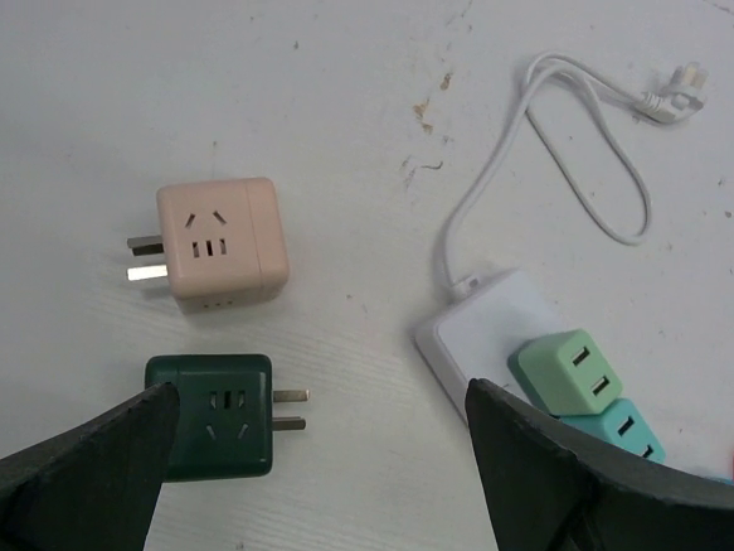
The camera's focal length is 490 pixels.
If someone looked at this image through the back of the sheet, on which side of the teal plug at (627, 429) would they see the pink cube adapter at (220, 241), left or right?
right
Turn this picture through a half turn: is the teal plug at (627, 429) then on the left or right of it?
left
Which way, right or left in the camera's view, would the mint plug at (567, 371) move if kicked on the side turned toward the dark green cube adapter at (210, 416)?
right
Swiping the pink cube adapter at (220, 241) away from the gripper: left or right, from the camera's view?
left
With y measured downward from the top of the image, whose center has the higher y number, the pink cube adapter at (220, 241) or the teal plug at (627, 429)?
the teal plug
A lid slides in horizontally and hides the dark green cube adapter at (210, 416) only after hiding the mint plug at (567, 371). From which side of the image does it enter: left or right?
right
